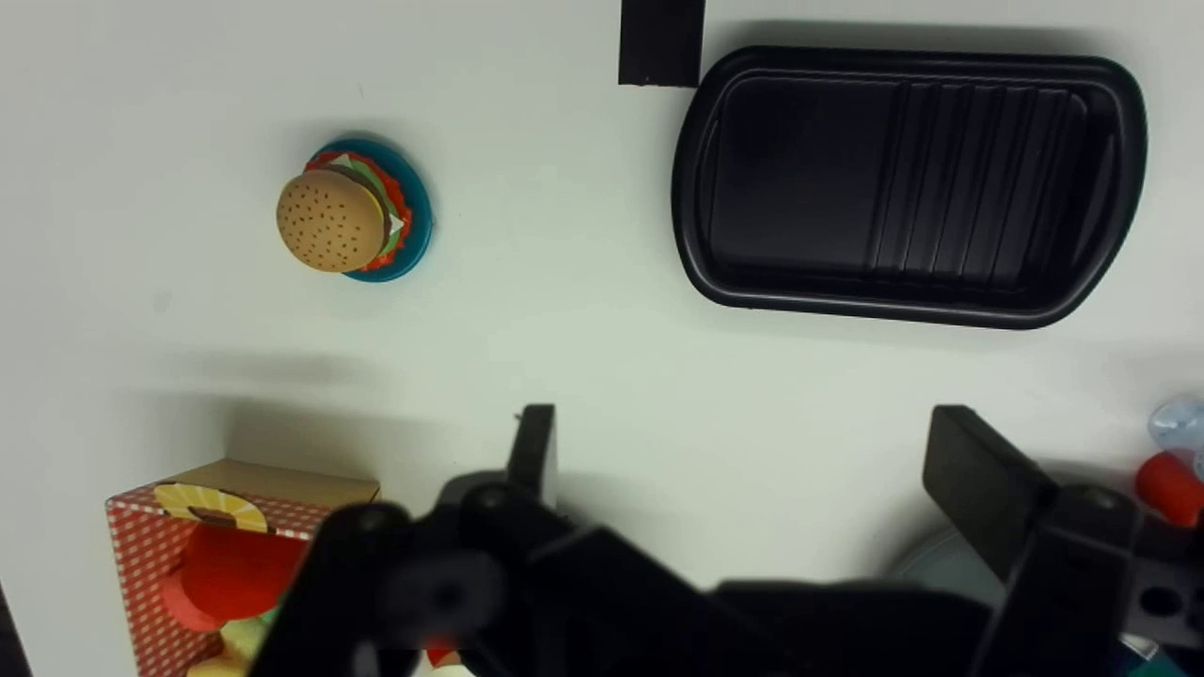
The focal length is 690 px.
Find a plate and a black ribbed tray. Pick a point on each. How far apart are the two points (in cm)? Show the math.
Plate: pixel (945, 575), depth ≈ 51.0 cm
Black ribbed tray: pixel (800, 179), depth ≈ 43.3 cm
Difference across the image ≈ 30.4 cm
Depth difference = 51.0 - 43.3 = 7.7 cm
Distance = √(difference across the image² + depth difference²) = √(30.4² + 7.7²) = 31.4 cm
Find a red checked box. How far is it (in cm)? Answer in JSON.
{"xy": [150, 574], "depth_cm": 52.8}
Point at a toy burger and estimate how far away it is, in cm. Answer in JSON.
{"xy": [330, 220], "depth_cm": 43.0}
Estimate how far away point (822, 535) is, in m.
0.52
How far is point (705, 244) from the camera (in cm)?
45.0
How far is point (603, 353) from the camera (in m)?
0.50
